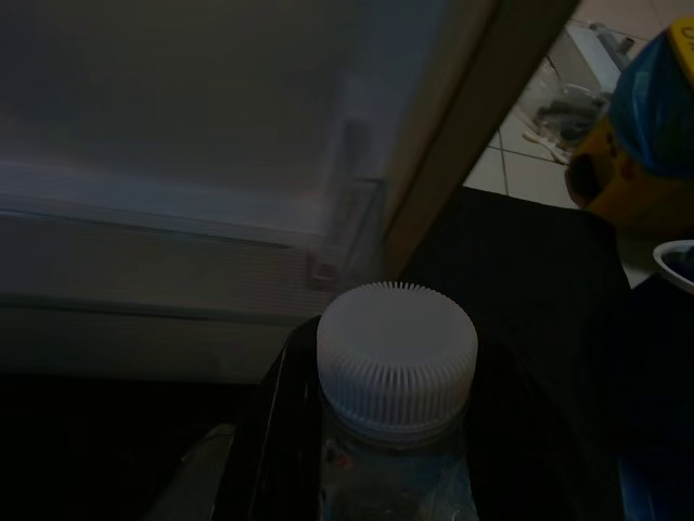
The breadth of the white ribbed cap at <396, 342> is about 2.5 centimetres.
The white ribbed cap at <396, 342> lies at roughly 7.0 centimetres from the camera.
